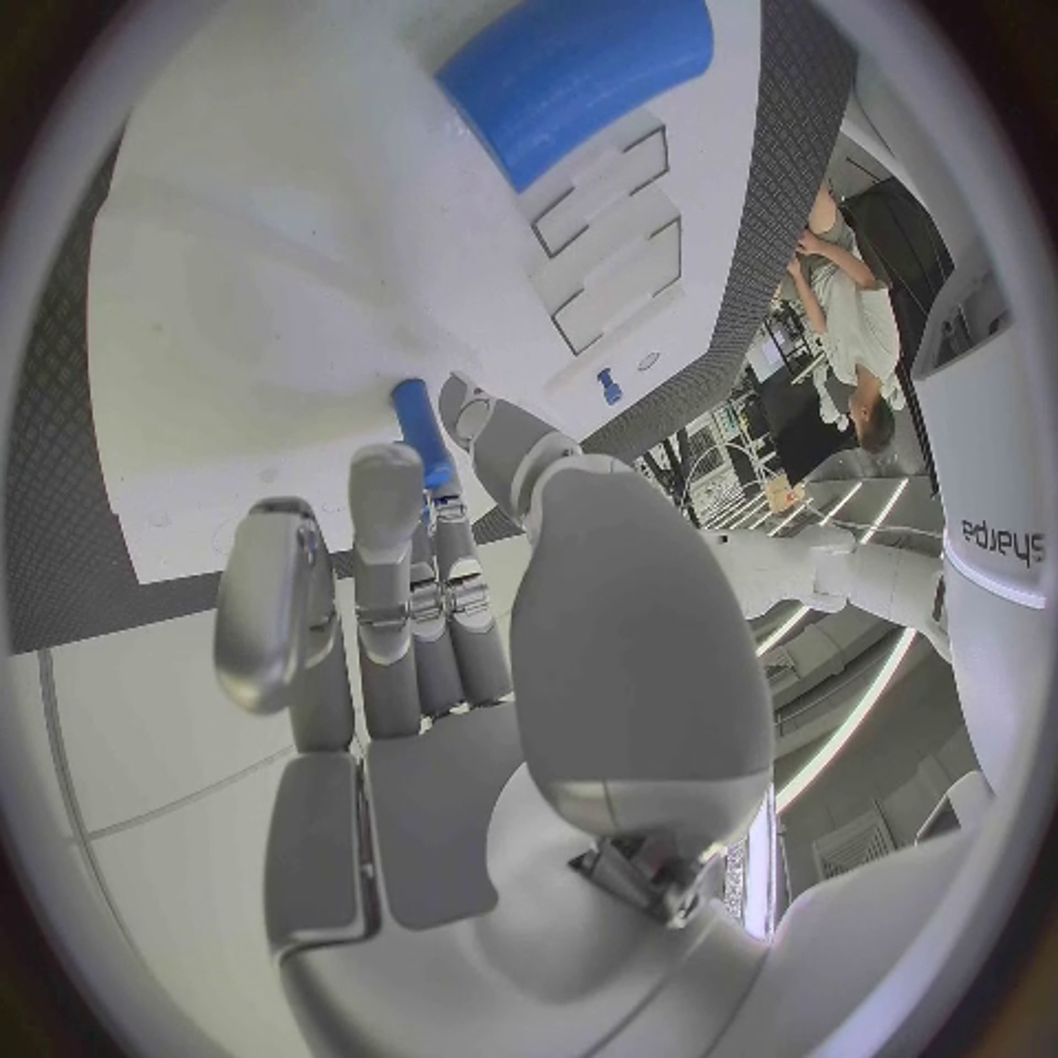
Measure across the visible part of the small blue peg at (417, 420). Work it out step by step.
True span ≈ 4.6 cm
Endpoints: (404, 380), (441, 488)
Apparent span = √((441 − 404)² + (488 − 380)²) = 114 px
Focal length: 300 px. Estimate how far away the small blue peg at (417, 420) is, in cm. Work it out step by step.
Depth = focal length × true span / apparent span = 300 × 4.6 / 114 = 12.1 cm
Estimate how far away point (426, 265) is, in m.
0.088
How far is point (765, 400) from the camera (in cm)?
200.1
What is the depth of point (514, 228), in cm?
8.9
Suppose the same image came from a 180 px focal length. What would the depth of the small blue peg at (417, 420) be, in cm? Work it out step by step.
Depth = focal length × true span / apparent span = 180 × 4.6 / 114 = 7.3 cm
